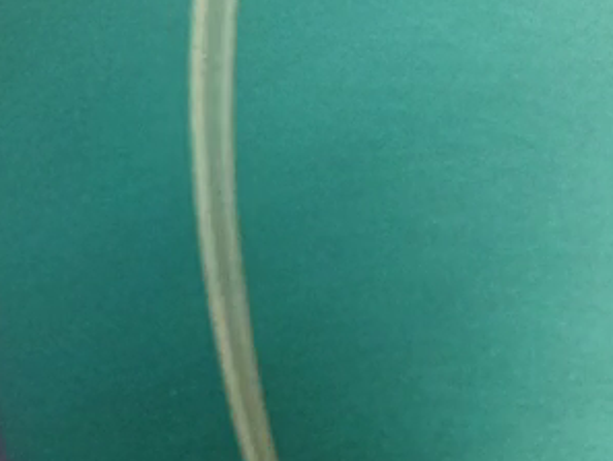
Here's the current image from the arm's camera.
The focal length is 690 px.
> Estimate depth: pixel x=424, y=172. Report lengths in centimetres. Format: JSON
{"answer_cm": 8.4}
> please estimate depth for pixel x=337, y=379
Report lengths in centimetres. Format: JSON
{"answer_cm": 8.6}
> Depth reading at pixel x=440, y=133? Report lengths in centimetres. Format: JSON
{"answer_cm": 8.3}
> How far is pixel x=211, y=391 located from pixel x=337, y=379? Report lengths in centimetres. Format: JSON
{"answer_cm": 1.6}
